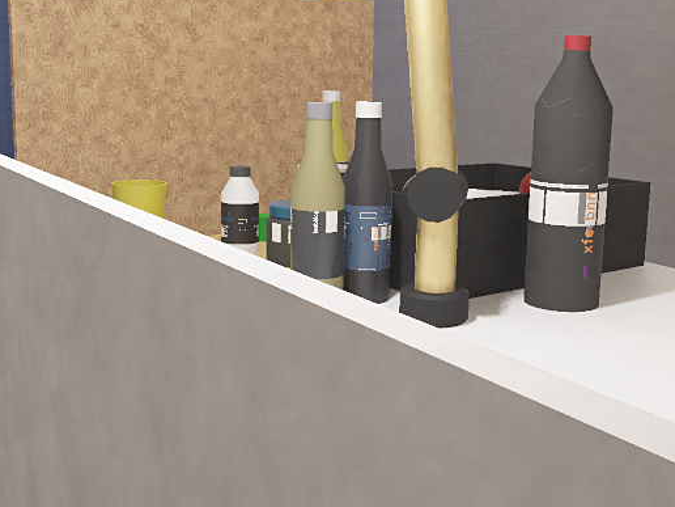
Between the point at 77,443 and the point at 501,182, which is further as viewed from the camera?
the point at 501,182

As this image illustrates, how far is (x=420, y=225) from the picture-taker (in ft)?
3.19

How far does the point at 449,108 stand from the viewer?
0.94 m

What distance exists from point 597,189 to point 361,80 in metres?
0.96

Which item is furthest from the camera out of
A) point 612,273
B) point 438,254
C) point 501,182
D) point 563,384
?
point 501,182

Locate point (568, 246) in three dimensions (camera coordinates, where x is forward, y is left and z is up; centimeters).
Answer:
(102.9, -26.2, 0.7)

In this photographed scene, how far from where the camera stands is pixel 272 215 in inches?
44.32

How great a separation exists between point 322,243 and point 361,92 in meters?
0.97

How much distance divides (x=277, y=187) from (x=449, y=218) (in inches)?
36.99

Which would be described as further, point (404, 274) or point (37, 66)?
point (37, 66)

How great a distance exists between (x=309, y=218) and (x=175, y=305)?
0.55m

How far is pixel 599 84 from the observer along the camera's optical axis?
1016mm

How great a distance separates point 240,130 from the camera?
1784mm

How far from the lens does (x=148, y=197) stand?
1232 millimetres

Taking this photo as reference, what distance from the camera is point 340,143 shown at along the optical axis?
151.3 centimetres

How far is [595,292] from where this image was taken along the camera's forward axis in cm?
105.4

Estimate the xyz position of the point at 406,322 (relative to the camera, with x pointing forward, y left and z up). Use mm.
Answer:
(312, -23, -24)

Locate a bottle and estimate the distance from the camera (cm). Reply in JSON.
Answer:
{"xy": [568, 185], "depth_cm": 101.6}
